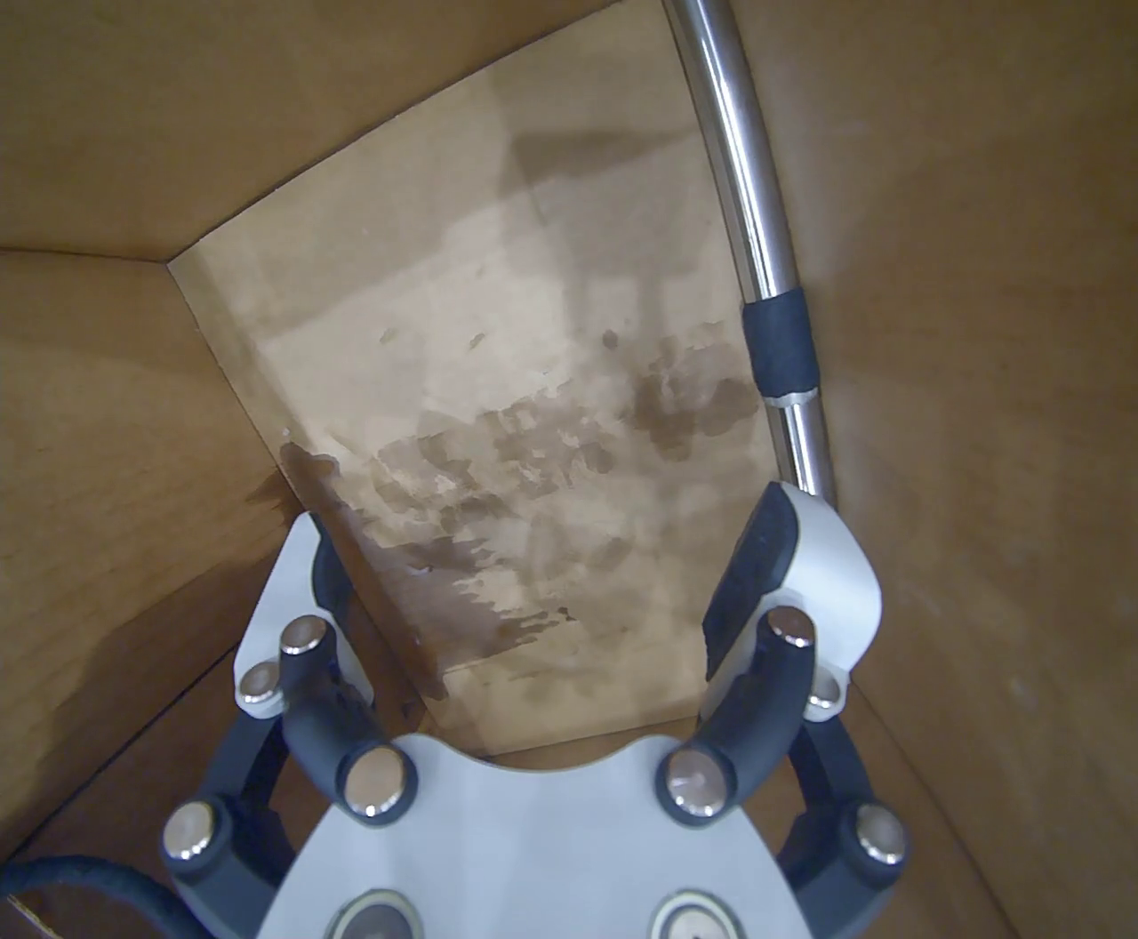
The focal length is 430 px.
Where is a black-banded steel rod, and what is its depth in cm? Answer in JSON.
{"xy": [776, 321], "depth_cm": 13.9}
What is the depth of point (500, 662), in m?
0.220
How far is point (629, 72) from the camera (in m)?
0.130
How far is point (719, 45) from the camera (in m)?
0.114
